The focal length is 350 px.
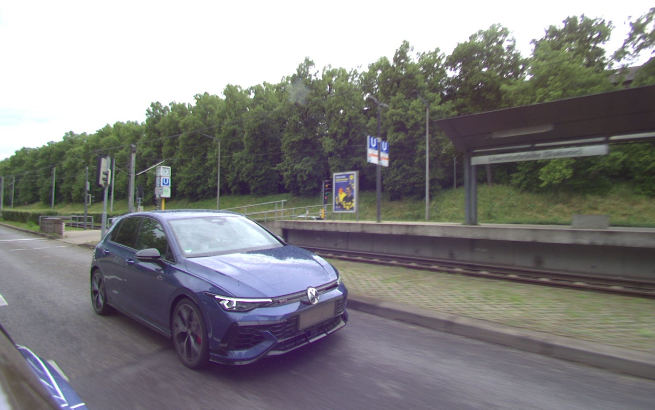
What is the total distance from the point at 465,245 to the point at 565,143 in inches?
191

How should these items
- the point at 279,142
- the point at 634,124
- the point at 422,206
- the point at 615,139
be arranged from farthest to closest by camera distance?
the point at 279,142
the point at 422,206
the point at 615,139
the point at 634,124

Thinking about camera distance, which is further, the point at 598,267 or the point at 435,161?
the point at 435,161

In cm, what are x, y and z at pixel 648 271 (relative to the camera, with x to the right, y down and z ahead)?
(736, 149, 803)

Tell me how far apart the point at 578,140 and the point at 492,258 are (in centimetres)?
472

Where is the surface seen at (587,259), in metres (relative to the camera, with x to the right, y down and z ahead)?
(6.52, 1.33, 8.77)

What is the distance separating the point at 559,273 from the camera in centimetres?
905

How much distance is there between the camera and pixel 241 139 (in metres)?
49.5

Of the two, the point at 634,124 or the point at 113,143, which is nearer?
the point at 634,124

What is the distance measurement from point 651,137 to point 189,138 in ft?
183

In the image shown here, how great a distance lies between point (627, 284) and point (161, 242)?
9.10 metres

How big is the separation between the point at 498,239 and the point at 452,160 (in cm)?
3400

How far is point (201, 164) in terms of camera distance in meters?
54.5

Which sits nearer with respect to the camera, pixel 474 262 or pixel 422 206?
pixel 474 262

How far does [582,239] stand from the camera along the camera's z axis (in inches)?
326

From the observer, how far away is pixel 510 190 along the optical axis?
102 ft

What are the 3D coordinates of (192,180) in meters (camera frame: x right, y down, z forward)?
(-20.76, -3.69, 52.93)

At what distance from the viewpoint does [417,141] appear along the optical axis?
1281 inches

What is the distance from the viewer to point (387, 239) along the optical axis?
41.2 ft

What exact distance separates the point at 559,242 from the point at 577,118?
11.5 feet

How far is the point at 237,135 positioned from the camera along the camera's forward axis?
50.2 m

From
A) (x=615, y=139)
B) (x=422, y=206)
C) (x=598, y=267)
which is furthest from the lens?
(x=422, y=206)

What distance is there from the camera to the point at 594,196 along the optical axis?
26.2m
